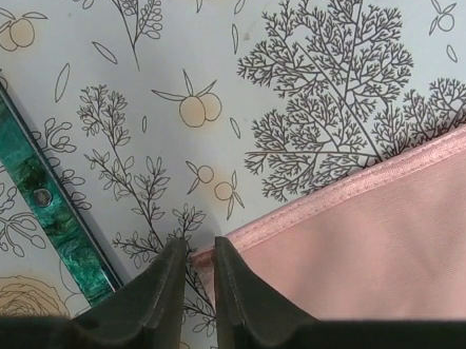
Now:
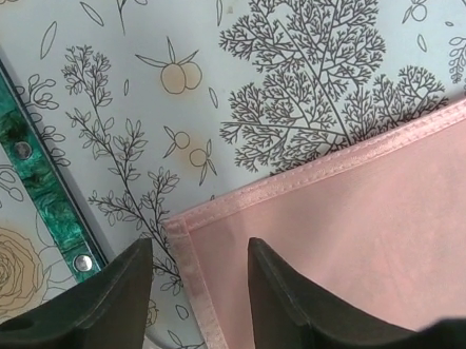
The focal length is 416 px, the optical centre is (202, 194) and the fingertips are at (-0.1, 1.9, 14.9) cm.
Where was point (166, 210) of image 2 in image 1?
[194, 248]
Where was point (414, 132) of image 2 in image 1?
[451, 146]
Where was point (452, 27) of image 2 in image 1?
out of view
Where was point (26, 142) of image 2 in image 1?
[46, 189]
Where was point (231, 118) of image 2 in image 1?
[255, 148]
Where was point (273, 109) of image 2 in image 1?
[299, 134]
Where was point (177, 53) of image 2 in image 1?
[195, 85]
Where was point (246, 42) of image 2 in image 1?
[265, 68]
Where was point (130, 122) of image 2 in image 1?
[150, 160]
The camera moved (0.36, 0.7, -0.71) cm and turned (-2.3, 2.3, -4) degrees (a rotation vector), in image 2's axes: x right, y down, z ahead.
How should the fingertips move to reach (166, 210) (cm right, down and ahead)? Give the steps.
Match in image 1: (194, 248)
Lens distortion: small
Without the rotation = (194, 248) rotated by (2.3, -2.3, 4) degrees = (174, 230)
Parallax in y = 230 − 210 = 20 px
Pixels from centre = 230 − 194 = 36 px
Depth = (focal length × move down − pixels from centre × move ahead) ÷ parallax = (416 × 0.7 − 36 × (-0.71)) ÷ 20 = (291.2 − (-25.56)) ÷ 20 = 316.76 ÷ 20 = 15.8 cm
Right of the camera = (x − centre x) × depth ÷ focal length = (166 − 202) × 15.8 ÷ 416 = -1.4 cm
Down from the camera = (y − centre y) × depth ÷ focal length = (210 − 194) × 15.8 ÷ 416 = 0.6 cm
From the fingertips = (right, down, depth) − fingertips = (-1.4, 0.6, 15.8) − (-0.1, 1.9, 14.9) = (-1.3, -1.3, 0.9) cm
Between the fingers? no
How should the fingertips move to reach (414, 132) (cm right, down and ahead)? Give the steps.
Match in image 1: (451, 146)
Lens distortion: small
Without the rotation = (451, 146) rotated by (2.3, -2.3, 4) degrees = (433, 147)
Parallax in x = 433 − 414 = 19 px
Pixels from centre = 433 − 202 = 231 px
Depth = (focal length × move right − pixels from centre × move ahead) ÷ parallax = (416 × 0.36 − 231 × (-0.71)) ÷ 19 = (149.76 − (-164.01)) ÷ 19 = 313.77 ÷ 19 = 16.5 cm
Right of the camera = (x − centre x) × depth ÷ focal length = (414 − 202) × 16.5 ÷ 416 = 8.4 cm
Down from the camera = (y − centre y) × depth ÷ focal length = (132 − 194) × 16.5 ÷ 416 = -2.5 cm
From the fingertips = (right, down, depth) − fingertips = (8.4, -2.5, 16.5) − (-0.1, 1.9, 14.9) = (8.5, -4.4, 1.6) cm
Between the fingers? no
